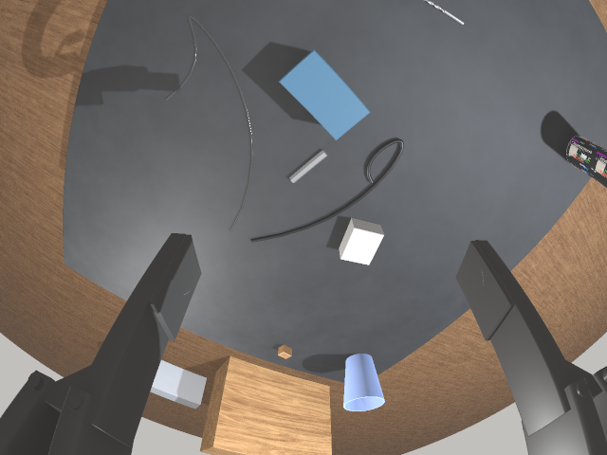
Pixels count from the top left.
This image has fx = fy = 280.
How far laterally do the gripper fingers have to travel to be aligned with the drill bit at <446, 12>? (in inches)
5.9 inches right
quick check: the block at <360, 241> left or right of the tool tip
right
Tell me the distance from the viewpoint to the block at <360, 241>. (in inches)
15.2 inches
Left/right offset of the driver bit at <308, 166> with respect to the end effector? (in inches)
0.4 inches left
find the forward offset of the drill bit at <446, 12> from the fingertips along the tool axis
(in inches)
10.4 inches
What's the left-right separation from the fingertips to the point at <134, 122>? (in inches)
9.7 inches left
